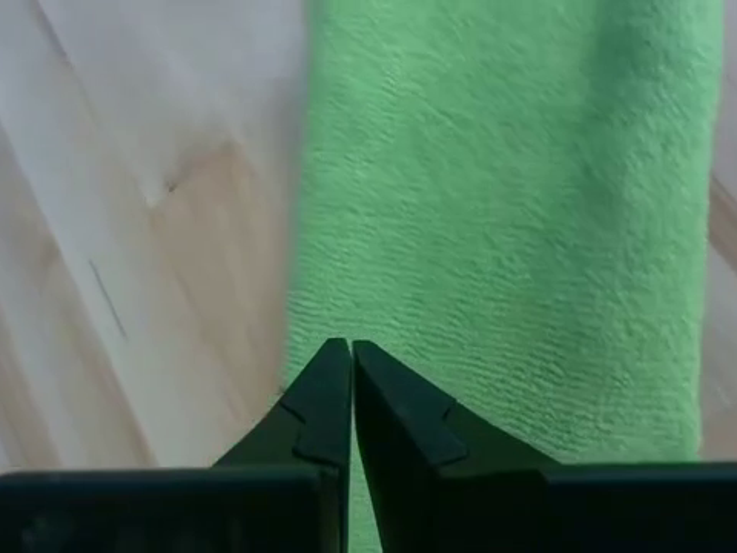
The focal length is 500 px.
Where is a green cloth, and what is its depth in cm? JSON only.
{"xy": [502, 238], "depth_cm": 13.3}
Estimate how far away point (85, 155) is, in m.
0.202
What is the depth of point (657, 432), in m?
0.117
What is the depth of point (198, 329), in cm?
17.7
